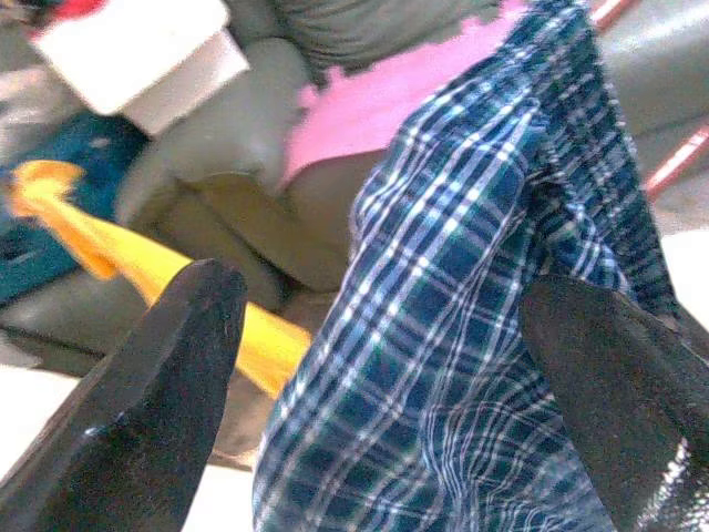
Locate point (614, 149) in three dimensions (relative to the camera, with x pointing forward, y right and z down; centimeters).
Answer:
(12.9, 7.4, -3.3)

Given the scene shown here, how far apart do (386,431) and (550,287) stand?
5.2cm

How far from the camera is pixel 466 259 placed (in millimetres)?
102

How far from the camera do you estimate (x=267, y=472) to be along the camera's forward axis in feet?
0.394

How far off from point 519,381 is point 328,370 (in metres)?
0.052

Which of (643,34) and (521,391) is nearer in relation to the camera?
(521,391)

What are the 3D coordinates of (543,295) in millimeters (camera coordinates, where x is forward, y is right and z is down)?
(97, 40, 6)

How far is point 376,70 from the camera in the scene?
104.7 centimetres

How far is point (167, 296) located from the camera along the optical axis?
0.270 ft

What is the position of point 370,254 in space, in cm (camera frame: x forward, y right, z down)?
(11.1, 0.3, -0.3)

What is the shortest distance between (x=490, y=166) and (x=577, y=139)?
0.042m

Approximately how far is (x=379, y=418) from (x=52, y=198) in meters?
0.725

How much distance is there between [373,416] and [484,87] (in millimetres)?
86

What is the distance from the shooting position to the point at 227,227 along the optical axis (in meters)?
1.010

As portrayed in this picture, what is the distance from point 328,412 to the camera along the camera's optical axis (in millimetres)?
112

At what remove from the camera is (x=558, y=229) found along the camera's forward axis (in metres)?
0.112

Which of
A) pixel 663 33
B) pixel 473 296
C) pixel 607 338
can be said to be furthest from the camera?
pixel 663 33

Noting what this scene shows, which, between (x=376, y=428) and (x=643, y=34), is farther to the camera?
(x=643, y=34)

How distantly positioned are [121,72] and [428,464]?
1088 millimetres

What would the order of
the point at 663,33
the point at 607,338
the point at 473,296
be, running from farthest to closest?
the point at 663,33, the point at 473,296, the point at 607,338

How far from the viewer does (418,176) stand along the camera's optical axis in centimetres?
11.0

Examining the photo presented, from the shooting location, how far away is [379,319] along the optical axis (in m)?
0.105

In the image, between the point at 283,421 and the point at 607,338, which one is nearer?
the point at 607,338
